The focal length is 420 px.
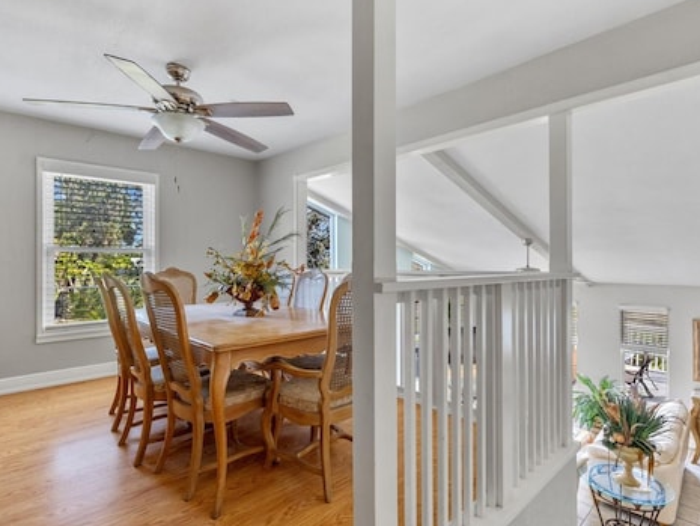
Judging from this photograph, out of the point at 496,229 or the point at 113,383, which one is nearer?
the point at 113,383

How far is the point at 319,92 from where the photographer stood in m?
3.14

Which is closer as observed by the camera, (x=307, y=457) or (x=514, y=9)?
(x=514, y=9)

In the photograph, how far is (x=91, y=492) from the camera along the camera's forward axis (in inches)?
83.7

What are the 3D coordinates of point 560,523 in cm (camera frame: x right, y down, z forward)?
(111, 137, 216)

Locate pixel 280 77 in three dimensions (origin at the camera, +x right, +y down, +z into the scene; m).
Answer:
(-0.47, -1.29, 2.91)

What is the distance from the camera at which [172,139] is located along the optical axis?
2731mm

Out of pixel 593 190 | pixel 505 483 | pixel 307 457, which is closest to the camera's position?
pixel 505 483

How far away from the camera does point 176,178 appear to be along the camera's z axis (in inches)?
183

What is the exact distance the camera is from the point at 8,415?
127 inches

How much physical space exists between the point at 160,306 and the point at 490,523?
1731 mm

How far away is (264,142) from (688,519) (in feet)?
18.0

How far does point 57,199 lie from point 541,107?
13.6 ft

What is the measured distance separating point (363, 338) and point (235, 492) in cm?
142

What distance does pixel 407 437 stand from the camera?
1305mm

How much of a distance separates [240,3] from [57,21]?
1.02 m

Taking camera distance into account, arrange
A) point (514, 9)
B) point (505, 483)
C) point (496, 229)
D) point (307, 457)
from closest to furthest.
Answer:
point (505, 483), point (514, 9), point (307, 457), point (496, 229)

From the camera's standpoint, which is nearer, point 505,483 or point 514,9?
point 505,483

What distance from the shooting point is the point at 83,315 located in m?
4.16

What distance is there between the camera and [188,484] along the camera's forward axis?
2.08 meters

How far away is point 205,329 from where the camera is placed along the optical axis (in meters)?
2.33

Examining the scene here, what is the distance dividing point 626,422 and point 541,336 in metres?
1.89

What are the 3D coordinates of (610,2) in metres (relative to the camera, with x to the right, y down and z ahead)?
(1.30, -1.29, 1.98)
